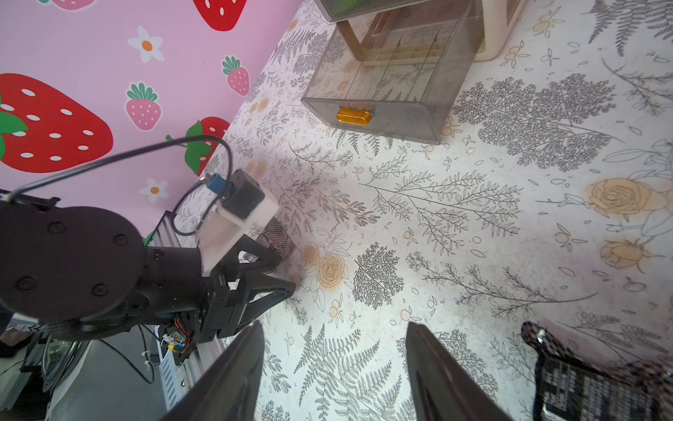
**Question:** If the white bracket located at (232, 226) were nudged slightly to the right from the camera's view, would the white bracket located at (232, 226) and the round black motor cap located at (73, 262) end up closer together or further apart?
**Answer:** Further apart

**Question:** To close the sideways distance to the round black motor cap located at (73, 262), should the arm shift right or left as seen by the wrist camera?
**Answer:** Left

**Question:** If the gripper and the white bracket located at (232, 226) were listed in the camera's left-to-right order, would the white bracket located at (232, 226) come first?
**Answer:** Yes

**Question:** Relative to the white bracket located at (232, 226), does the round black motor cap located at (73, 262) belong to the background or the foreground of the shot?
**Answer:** The foreground

